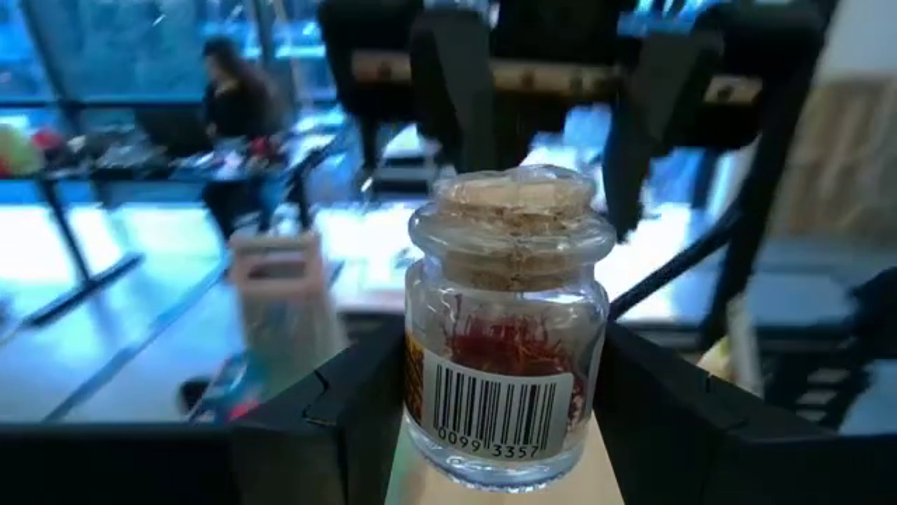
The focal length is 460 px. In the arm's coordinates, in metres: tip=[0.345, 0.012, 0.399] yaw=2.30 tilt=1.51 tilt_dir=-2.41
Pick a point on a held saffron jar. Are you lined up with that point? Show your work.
Held saffron jar: at (508, 326)
Where the gripper would land, going straight down: (494, 336)
Error right in the image ≈ -0.001 m
Error up in the image ≈ -0.026 m (measured parallel to the ground, though from here the point appears above the landing spot)
Image right, in the arm's axes = (cos(yaw), sin(yaw)) = (cos(2.30), sin(2.30)) = (-0.666, 0.746)
Image up, in the arm's axes = (-sin(yaw), cos(yaw)) = (-0.746, -0.666)
Move = error right × image right + error up × image up = -0.001 × (-0.666, 0.746) + (-0.026) × (-0.746, -0.666) = (0.020, 0.017) m
New position = tip + move = (0.345, 0.012) + (0.020, 0.017) = (0.365, 0.029) m
Length of the move = √(0.020² + 0.017²) = 0.026 m
Lined up (within 0.02 m)? 0.026 ≥ 0.02, so no
